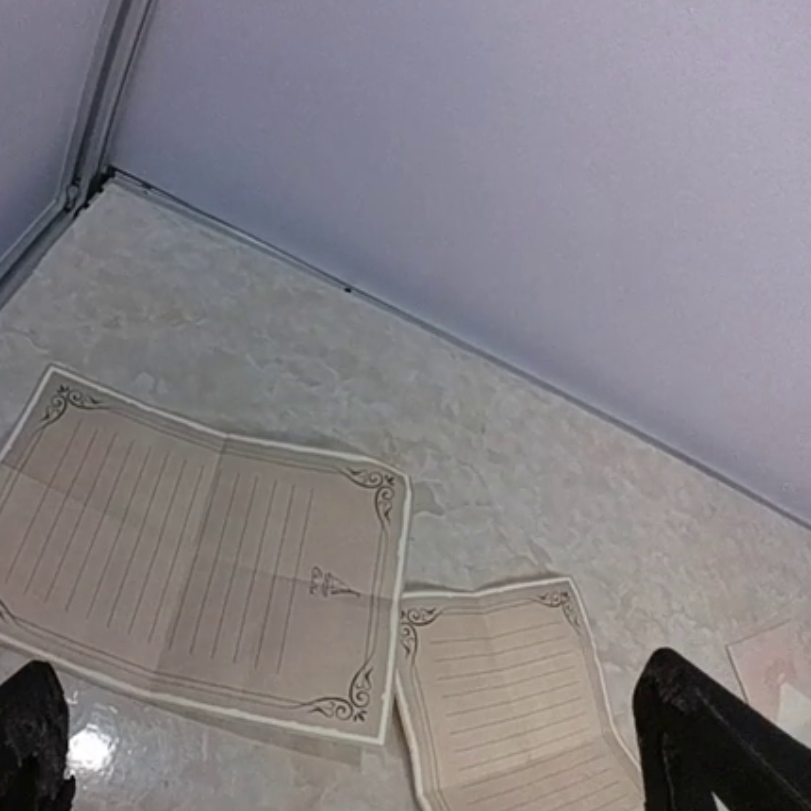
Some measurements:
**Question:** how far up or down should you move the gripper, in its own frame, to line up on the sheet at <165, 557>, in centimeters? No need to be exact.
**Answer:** down by 17

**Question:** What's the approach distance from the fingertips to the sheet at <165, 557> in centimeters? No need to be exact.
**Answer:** 22

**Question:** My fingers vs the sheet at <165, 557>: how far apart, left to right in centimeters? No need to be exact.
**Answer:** left by 10

